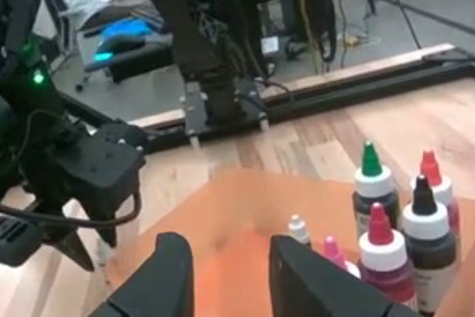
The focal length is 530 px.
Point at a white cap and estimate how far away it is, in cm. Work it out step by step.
Position in the image: (383, 257)
Endpoints: (359, 253), (405, 250)
Apparent size = √((405 − 359)² + (253 − 250)²) = 46 px
Real size ≈ 2.6 cm
Depth = focal length × real size / apparent size = 530 × 2.6 / 46 = 30.0 cm
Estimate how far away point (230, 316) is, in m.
0.442
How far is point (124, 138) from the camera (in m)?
0.490
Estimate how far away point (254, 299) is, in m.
0.454
